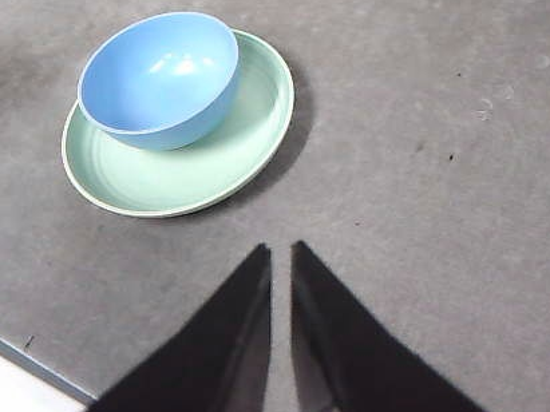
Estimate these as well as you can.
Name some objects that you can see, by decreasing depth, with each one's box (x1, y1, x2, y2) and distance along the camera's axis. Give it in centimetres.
blue bowl: [78, 12, 238, 150], 53.6 cm
light green plate: [62, 31, 294, 217], 49.5 cm

